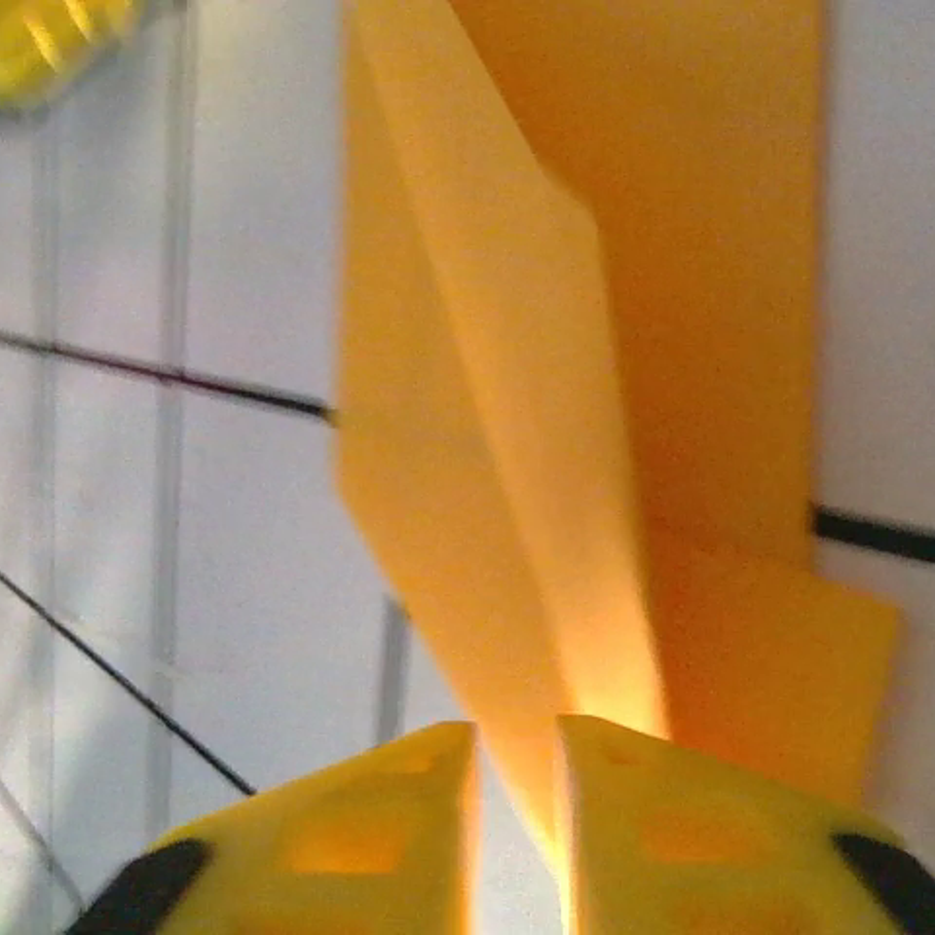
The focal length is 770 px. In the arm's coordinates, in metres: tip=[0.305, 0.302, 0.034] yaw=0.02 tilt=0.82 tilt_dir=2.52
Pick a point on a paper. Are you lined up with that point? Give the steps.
Paper: pixel (655, 295)
Going straight down, the gripper lands at: (640, 702)
Offset right in the image ≈ 0.004 m
Offset up in the image ≈ 0.060 m
Image right, in the arm's axes = (cos(yaw), sin(yaw)) = (cos(0.02), sin(0.02)) = (1.000, 0.020)
Image up, in the arm's axes = (-sin(yaw), cos(yaw)) = (-0.020, 1.000)
Move = offset right × image right + offset up × image up = 0.004 × (1.000, 0.020) + 0.060 × (-0.020, 1.000) = (0.003, 0.060) m
New position = tip + move = (0.305, 0.302) + (0.003, 0.060) = (0.308, 0.362) m
Length of the move = √(0.003² + 0.060²) = 0.060 m
Lined up (within 0.02 m)? 0.060 ≥ 0.02, so no
